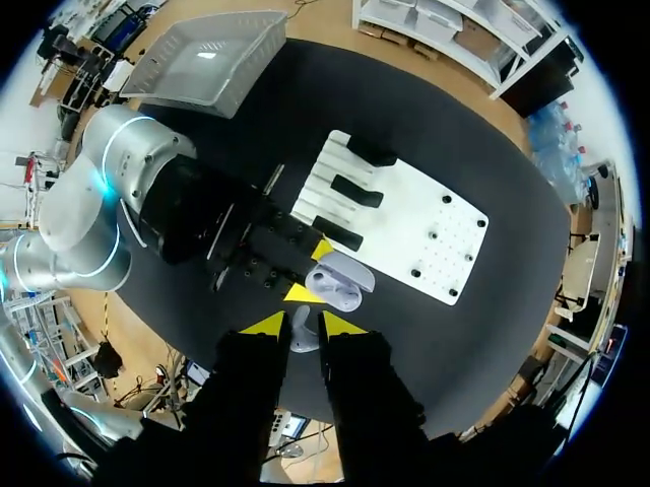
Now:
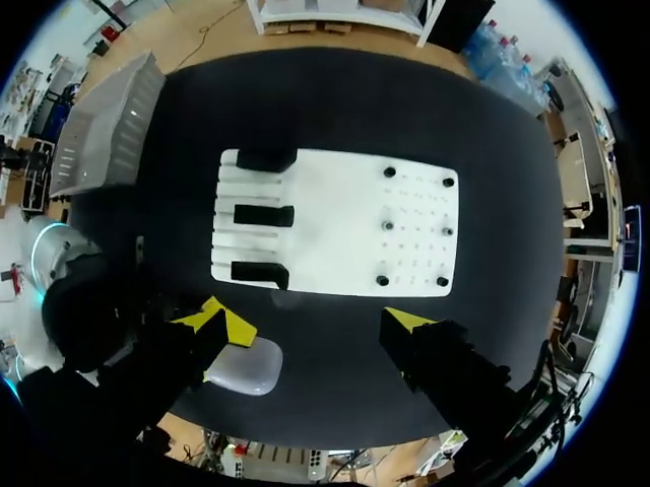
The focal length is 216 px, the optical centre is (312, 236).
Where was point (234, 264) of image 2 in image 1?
[317, 217]
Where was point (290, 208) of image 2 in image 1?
[380, 194]
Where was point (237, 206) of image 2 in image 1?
[337, 176]
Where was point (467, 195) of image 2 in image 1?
[490, 239]
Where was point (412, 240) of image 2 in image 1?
[444, 254]
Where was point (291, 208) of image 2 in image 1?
[381, 195]
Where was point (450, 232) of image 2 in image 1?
[470, 259]
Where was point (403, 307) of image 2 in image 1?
[420, 301]
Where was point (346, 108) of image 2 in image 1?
[432, 140]
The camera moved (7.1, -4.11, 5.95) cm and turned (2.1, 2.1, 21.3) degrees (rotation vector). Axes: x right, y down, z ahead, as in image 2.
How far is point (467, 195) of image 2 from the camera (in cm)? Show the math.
In image 1: (490, 239)
Lens distortion: too large to triangulate
Depth by eye: about 22.4 cm
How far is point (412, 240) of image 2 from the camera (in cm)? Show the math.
In image 1: (444, 254)
Lens distortion: too large to triangulate
Depth by eye: about 22.5 cm
